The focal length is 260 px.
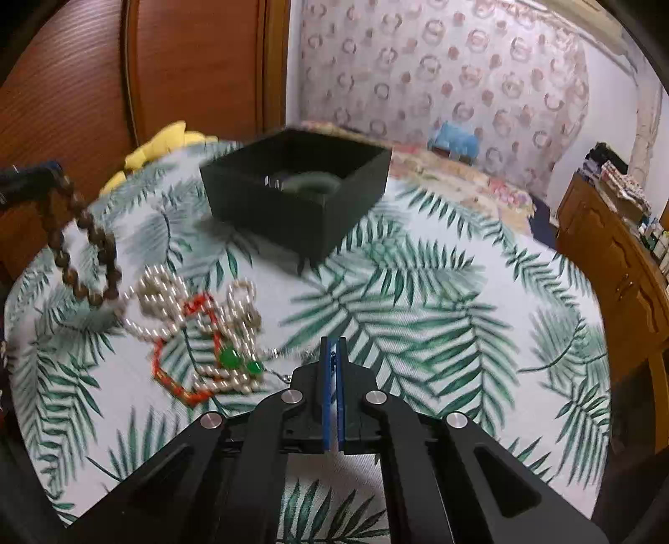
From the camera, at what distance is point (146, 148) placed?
506 mm

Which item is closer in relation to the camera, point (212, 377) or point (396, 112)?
point (212, 377)

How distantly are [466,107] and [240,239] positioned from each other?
1.991 meters

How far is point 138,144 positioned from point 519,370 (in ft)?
3.756

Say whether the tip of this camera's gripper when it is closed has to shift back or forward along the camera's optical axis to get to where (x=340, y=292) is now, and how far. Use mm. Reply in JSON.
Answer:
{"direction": "forward", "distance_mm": 46}

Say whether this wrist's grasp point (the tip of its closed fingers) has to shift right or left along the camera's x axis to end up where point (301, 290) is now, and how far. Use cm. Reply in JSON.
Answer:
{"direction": "left", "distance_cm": 2.3}

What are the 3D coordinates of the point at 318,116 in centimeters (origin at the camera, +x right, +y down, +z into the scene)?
(-12.7, -145.3, 193.2)

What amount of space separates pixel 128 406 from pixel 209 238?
15.3 centimetres

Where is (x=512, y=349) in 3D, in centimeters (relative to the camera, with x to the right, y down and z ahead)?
(12.9, 4.8, 14.8)

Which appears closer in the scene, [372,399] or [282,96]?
[372,399]

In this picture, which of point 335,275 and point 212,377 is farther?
point 335,275

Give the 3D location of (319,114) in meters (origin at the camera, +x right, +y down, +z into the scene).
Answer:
(-0.123, -1.473, 1.913)

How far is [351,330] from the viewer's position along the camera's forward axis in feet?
0.513

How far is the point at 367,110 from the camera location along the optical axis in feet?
5.640

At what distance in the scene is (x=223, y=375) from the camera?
126mm

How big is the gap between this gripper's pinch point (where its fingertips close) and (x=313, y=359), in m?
0.020

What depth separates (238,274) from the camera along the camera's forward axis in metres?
0.182

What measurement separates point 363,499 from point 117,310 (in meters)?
0.211

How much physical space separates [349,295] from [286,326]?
48mm

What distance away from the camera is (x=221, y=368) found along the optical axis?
131 mm

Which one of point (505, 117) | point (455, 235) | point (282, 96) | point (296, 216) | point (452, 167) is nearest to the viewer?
point (296, 216)

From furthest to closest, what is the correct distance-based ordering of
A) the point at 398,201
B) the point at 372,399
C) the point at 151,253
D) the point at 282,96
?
1. the point at 282,96
2. the point at 398,201
3. the point at 151,253
4. the point at 372,399

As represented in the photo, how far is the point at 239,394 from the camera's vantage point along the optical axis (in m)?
0.126

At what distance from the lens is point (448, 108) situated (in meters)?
1.439

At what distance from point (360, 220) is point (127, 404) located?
23.6cm

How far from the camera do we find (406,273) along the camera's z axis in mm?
190

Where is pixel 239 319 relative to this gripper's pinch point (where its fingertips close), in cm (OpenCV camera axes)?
(-5.8, -1.4, 1.9)
